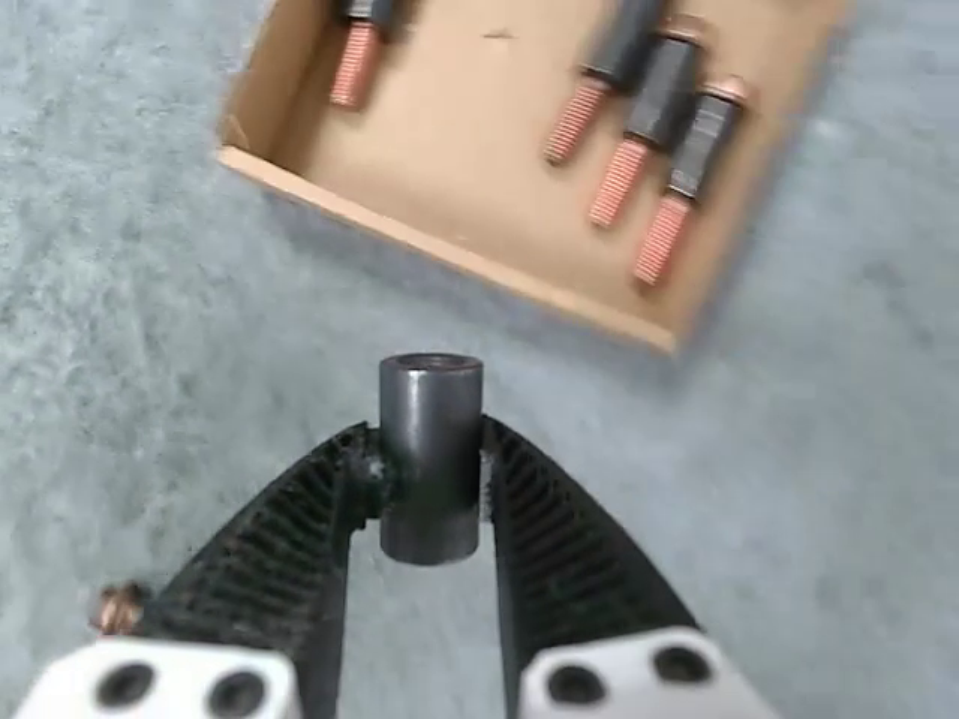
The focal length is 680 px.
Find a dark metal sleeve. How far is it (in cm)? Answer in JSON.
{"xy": [430, 451], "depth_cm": 12.3}
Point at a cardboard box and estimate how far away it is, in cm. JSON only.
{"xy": [451, 247], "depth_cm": 21.2}
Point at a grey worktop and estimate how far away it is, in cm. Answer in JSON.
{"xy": [137, 345], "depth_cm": 24.5}
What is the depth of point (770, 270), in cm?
24.9
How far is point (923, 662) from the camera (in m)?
0.26
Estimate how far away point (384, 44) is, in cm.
24.2
